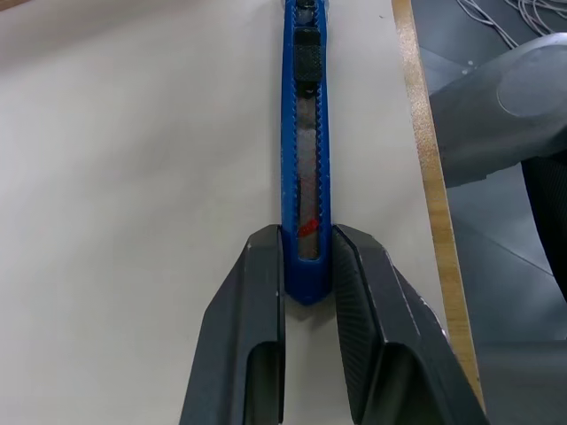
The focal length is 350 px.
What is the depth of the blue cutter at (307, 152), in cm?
10.9
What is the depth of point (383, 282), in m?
0.069
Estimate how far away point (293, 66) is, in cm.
11.3
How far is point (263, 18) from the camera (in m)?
0.131
